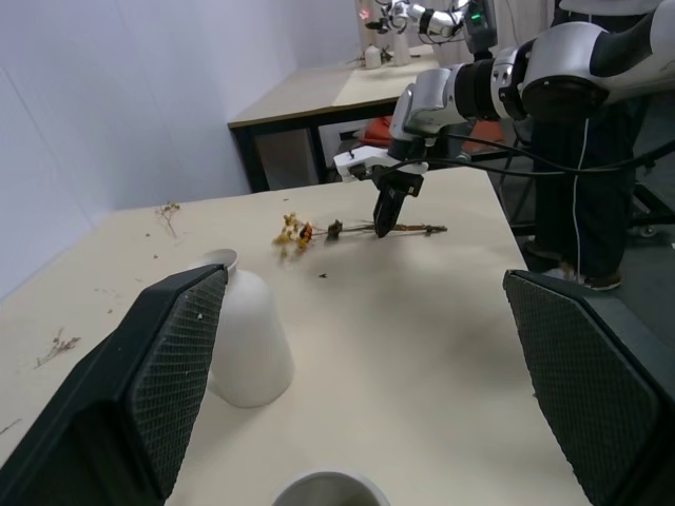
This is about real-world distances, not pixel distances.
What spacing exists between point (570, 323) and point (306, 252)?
0.511 m

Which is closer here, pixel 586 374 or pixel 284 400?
pixel 586 374

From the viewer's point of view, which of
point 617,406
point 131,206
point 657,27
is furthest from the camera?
point 131,206

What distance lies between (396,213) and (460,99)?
0.549 feet

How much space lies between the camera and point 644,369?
0.060 metres

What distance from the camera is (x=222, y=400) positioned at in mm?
379

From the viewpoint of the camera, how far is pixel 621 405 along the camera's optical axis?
6.3cm

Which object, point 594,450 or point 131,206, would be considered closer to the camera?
point 594,450

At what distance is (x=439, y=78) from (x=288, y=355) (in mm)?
319

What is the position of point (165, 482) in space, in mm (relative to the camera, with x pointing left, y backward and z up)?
(29, -68, -38)

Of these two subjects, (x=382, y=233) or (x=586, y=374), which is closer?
(x=586, y=374)

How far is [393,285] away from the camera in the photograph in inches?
18.81

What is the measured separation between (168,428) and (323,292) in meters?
0.424

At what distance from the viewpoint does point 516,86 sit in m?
0.370

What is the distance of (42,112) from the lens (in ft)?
2.375

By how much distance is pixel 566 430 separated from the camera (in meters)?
0.076

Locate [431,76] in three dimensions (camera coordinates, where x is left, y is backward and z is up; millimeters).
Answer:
(-100, -437, 188)

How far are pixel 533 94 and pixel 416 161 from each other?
0.156m

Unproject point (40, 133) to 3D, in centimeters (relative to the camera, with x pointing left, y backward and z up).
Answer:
(51.9, -72.0, 21.3)

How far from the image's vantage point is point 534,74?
344 mm

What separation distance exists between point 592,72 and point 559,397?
335mm

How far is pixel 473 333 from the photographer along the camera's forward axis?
39.0 centimetres

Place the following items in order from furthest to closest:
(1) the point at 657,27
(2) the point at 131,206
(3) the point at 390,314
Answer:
(2) the point at 131,206, (3) the point at 390,314, (1) the point at 657,27
